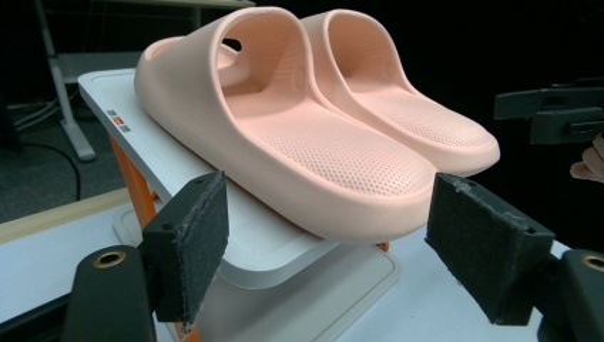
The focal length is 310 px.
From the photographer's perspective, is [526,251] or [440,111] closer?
[526,251]

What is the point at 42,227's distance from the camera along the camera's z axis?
1.156 feet

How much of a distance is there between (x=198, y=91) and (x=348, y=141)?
0.09 metres

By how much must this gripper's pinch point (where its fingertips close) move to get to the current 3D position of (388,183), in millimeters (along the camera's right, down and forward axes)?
(27, -1, 21)

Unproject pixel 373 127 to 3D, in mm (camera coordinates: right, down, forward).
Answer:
(51, -30, 213)

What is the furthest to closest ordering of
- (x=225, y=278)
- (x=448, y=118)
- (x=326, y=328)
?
(x=326, y=328) > (x=448, y=118) > (x=225, y=278)

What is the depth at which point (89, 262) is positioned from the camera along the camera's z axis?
0.201 ft

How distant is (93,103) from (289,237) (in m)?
0.19

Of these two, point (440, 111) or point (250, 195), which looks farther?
point (440, 111)

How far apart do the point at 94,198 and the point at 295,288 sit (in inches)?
11.70

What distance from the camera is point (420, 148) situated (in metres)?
0.19

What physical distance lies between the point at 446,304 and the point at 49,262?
1.356 ft

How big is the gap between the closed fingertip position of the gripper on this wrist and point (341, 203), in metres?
0.02

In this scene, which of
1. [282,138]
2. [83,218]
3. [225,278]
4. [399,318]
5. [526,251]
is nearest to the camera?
[526,251]

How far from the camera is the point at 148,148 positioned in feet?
0.61

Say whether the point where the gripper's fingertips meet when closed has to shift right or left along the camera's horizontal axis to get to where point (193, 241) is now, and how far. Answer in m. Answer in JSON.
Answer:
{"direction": "left", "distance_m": 0.036}

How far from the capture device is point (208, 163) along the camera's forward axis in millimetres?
186

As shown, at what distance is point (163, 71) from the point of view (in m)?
0.20

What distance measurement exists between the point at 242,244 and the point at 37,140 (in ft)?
6.36

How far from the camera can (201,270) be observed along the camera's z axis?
77 mm

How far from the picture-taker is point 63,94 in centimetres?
156.7

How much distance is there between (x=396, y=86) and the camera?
28.0 centimetres

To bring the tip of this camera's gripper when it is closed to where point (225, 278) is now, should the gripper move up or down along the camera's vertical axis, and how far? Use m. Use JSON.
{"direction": "down", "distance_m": 0.041}

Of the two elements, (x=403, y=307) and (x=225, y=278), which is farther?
(x=403, y=307)

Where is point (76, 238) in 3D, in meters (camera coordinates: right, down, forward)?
(-0.241, 0.073, 0.328)

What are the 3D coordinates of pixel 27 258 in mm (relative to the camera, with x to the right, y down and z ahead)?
(-268, 87, 300)

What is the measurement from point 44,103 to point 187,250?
232.0cm
